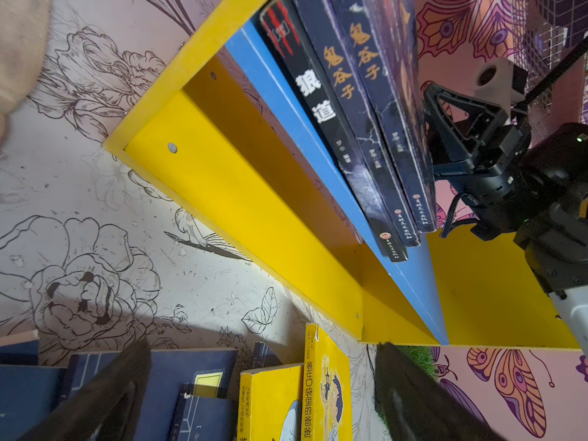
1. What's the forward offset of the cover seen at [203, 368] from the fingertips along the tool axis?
5.9 cm
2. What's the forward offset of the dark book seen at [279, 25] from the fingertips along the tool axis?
8.0 cm
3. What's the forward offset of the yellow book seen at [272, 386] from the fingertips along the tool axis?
6.6 cm
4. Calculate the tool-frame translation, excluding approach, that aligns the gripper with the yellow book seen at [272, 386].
1.0 cm to the right / 13.0 cm down
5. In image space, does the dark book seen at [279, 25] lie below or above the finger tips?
above
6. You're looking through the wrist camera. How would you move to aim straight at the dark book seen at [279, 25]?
1.0 cm to the right / 11.0 cm up
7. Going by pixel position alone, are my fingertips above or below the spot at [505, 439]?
above
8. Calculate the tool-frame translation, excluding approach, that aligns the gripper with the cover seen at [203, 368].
4.3 cm to the left / 9.5 cm down
